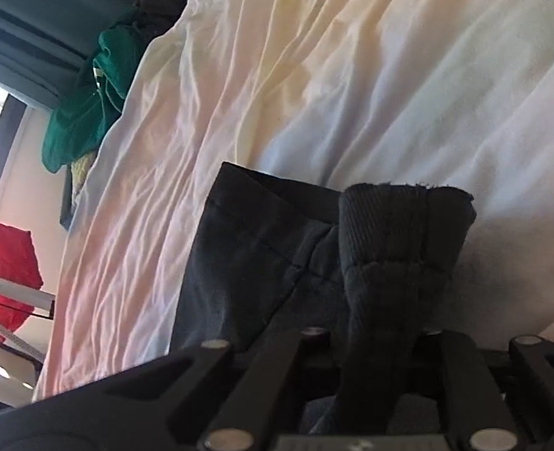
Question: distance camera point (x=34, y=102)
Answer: 1.457 m

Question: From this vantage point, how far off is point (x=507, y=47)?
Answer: 0.172 m

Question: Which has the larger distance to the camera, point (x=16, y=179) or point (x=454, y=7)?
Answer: point (x=16, y=179)

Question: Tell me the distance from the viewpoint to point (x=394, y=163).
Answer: 0.215 m

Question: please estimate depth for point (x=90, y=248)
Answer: 0.582 m

